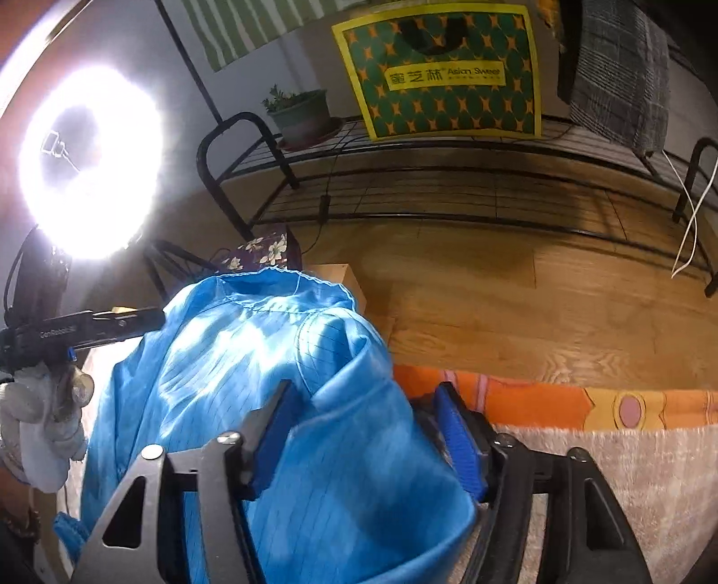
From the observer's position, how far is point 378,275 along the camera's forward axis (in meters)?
0.647

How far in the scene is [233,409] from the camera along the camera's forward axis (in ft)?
0.442

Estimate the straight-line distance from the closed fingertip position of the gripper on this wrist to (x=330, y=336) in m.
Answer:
0.029

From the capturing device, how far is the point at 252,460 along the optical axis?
67mm

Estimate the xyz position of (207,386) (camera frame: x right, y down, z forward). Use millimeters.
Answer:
(-94, 46, 148)

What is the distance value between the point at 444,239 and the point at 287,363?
60.9cm

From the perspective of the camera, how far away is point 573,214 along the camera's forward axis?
54.7 centimetres

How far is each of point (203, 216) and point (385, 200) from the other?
3.008 ft

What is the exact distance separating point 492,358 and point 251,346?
0.448 meters

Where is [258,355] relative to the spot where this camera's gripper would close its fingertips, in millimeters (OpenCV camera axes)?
(-59, -12, 22)

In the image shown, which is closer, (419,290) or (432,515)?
(432,515)

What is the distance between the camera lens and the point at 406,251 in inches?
26.03

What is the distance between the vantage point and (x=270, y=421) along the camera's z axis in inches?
3.42

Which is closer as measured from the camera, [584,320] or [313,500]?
[313,500]

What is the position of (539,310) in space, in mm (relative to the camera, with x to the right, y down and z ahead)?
(369, -3, 484)

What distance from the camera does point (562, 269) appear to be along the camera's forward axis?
0.508 metres

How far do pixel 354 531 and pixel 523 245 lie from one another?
26.56 inches

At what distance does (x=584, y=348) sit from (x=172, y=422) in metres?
0.630

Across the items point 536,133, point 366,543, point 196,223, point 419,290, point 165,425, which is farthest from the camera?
point 196,223

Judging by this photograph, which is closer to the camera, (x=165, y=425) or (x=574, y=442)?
(x=574, y=442)

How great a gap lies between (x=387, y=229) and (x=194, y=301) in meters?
0.596

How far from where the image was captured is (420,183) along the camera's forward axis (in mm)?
751

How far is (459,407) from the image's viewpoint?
95 millimetres

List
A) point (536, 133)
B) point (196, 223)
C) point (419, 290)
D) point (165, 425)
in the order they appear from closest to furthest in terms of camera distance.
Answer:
point (165, 425), point (536, 133), point (419, 290), point (196, 223)

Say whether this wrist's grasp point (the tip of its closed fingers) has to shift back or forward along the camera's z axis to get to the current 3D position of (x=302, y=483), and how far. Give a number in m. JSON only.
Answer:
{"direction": "back", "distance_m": 0.026}

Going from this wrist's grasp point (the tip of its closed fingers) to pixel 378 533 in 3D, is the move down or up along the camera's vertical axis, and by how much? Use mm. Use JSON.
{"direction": "down", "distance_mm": 55}

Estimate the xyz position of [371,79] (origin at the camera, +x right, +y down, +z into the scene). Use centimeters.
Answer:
(2.1, -41.8, 36.8)
